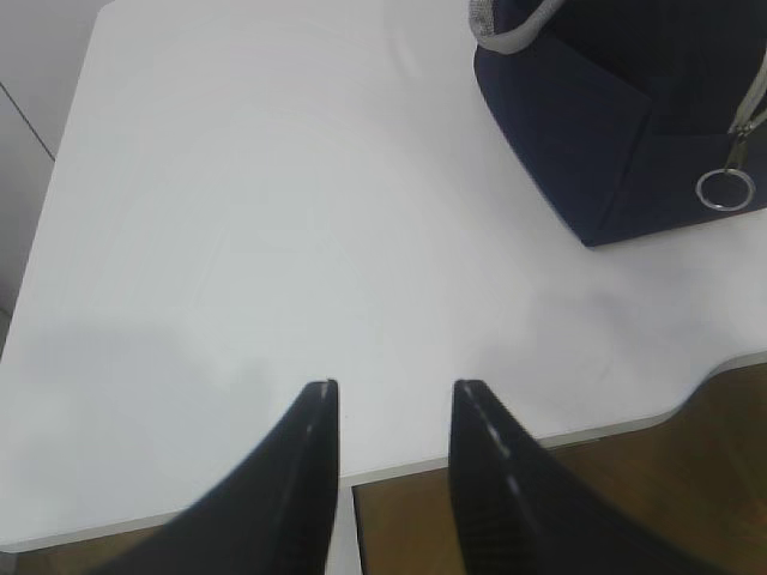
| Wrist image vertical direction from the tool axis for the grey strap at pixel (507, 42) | Up |
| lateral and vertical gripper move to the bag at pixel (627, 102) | Right: 12.6 cm; up: 4.5 cm |
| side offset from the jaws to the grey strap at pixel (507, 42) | Right: 7.7 cm |
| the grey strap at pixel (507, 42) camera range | 39.4 cm |
